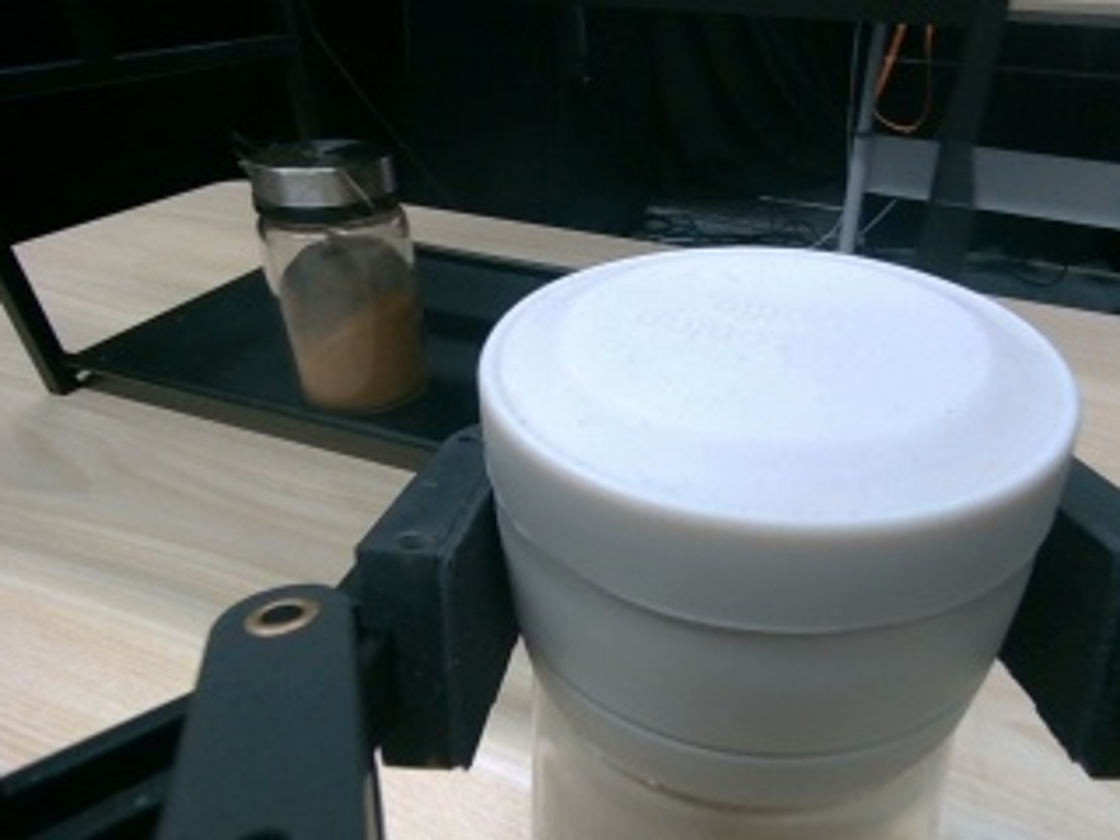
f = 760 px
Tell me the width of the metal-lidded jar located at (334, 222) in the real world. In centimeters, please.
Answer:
5.8 centimeters
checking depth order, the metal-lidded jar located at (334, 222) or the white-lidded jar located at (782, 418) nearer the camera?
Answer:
the white-lidded jar
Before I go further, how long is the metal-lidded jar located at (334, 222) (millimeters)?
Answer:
116 millimeters
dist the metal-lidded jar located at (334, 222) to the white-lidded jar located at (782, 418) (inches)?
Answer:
11.1 inches
